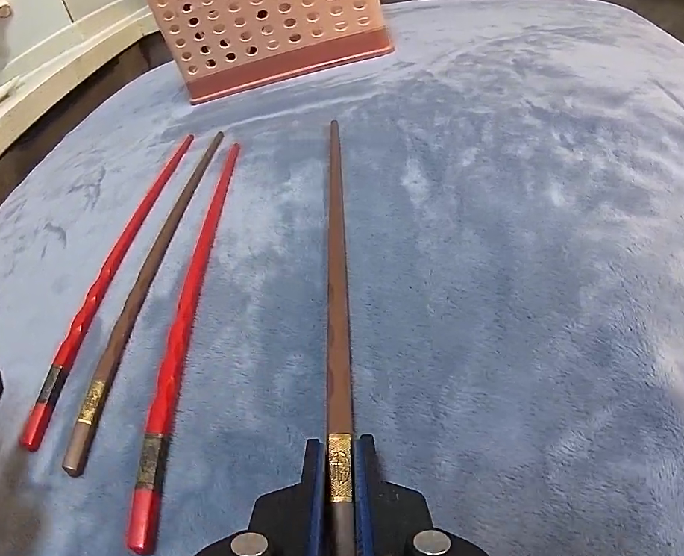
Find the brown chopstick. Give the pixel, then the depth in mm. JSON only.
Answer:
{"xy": [336, 286], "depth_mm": 167}

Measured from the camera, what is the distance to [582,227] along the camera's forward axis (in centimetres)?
16.0

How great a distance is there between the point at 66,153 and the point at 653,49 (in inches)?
22.32

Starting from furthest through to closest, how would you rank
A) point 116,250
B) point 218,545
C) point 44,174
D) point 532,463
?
point 44,174
point 116,250
point 532,463
point 218,545

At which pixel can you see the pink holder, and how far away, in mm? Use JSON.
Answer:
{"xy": [265, 4], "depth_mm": 319}

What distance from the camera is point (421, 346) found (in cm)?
14.1

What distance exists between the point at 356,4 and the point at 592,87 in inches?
7.52

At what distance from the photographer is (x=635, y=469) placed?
95mm

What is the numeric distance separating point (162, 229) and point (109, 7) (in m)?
0.94

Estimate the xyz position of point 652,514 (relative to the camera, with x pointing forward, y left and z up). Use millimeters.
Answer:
(86, -79, -56)

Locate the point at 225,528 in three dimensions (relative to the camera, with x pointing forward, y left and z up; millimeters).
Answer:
(113, 33, -69)

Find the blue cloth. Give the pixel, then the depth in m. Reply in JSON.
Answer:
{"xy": [601, 286], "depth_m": 0.139}

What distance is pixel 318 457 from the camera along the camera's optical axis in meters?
0.11

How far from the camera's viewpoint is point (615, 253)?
147 mm

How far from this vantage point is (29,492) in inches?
5.31

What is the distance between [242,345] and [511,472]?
0.10 m

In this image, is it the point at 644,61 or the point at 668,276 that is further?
the point at 644,61

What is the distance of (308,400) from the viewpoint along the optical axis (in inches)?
5.42

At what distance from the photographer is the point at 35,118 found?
501 millimetres

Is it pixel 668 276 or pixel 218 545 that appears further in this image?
pixel 668 276
